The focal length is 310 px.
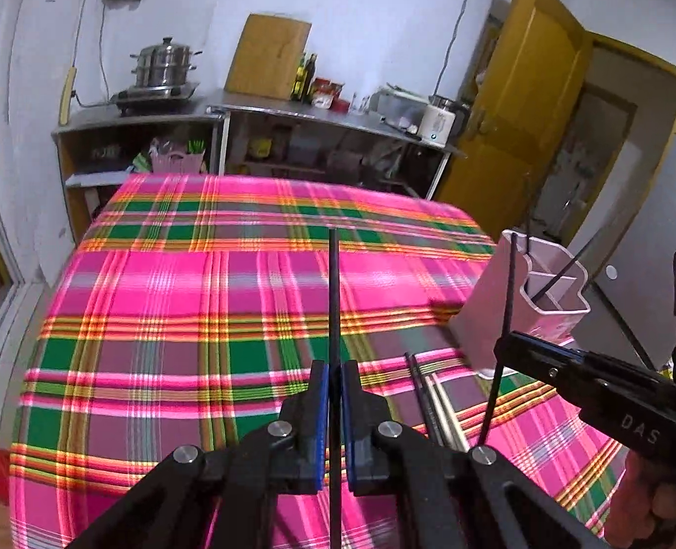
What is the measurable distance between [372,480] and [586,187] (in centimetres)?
446.0

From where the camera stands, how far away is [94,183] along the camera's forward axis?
3.015 feet

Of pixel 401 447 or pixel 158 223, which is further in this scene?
pixel 158 223

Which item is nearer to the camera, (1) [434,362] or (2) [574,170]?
(1) [434,362]

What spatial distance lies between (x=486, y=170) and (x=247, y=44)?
1457 mm

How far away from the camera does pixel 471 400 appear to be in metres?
0.278

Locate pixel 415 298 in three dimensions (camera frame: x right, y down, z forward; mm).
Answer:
(99, 31, 381)

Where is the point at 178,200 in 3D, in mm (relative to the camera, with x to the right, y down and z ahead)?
(-253, -120, 425)

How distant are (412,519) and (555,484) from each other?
1.070ft

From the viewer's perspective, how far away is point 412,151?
1664 millimetres

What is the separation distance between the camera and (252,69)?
1183 millimetres

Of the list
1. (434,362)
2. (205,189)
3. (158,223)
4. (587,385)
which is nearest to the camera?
(587,385)

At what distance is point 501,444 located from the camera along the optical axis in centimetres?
24.1

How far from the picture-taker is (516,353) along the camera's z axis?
142 millimetres

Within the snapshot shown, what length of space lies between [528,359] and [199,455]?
155mm

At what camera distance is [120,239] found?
1.057 ft

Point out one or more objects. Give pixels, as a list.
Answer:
- thin black chopstick (334,291)

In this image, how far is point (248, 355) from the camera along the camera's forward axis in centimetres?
26.0
